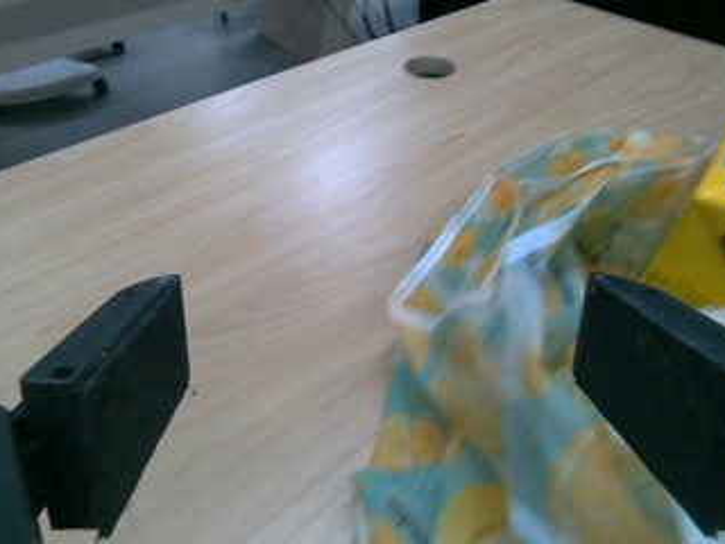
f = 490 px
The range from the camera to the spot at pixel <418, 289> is 26.0 centimetres.
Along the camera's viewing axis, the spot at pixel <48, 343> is 25.5 centimetres out.
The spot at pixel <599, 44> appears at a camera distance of 51.4 centimetres.
